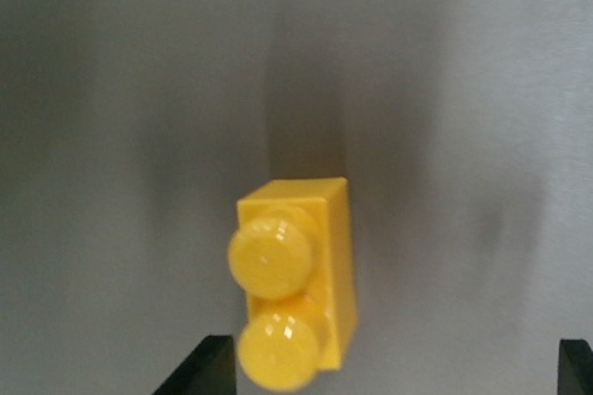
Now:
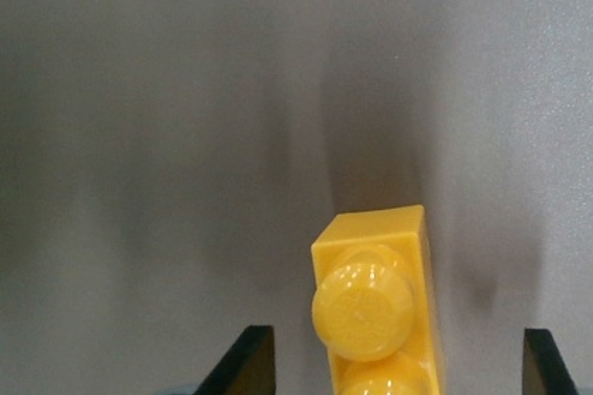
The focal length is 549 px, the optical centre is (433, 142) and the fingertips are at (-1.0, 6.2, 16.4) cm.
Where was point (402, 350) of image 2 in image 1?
[305, 295]
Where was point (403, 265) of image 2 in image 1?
[310, 224]
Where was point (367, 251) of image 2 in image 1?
[282, 210]
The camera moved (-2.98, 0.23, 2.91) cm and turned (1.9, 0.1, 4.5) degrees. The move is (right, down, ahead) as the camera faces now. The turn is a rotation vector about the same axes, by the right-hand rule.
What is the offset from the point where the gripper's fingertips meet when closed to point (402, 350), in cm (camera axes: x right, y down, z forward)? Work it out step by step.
In image 1: (305, 295)
Lens distortion: small
Corrected for the turn = (305, 295) rotated by (-1.9, -0.1, -4.5) degrees = (316, 325)
Parallax in x = 316 − 402 = -86 px
Pixels from centre = 316 − 433 = -117 px
Depth = (focal length × move right − pixels from centre × move ahead) ÷ parallax = (549 × (-2.98) − (-117) × 2.91) ÷ (-86) = (-1636.02 − (-340.47)) ÷ (-86) = -1295.55 ÷ (-86) = 15.1 cm
Right of the camera = (x − centre x) × depth ÷ focal length = (402 − 433) × 15.1 ÷ 549 = -0.9 cm
Down from the camera = (y − centre y) × depth ÷ focal length = (350 − 142) × 15.1 ÷ 549 = 5.7 cm
Offset = (right, down, depth) − fingertips = (-0.9, 5.7, 15.1) − (-1.0, 6.2, 16.4) = (0.1, -0.5, -1.3) cm
If I closed now, would that point be between the fingertips? yes
